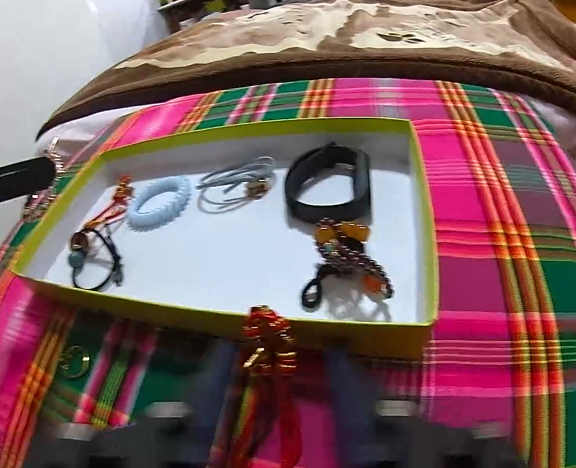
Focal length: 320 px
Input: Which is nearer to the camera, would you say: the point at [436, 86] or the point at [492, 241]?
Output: The point at [492, 241].
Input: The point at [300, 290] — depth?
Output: 15.7 cm.
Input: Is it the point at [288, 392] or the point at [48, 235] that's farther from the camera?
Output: The point at [48, 235].
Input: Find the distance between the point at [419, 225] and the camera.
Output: 15.8 cm.
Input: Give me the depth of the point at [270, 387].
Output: 12.7 cm.
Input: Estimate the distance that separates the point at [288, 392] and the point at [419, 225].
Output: 10.5 cm.
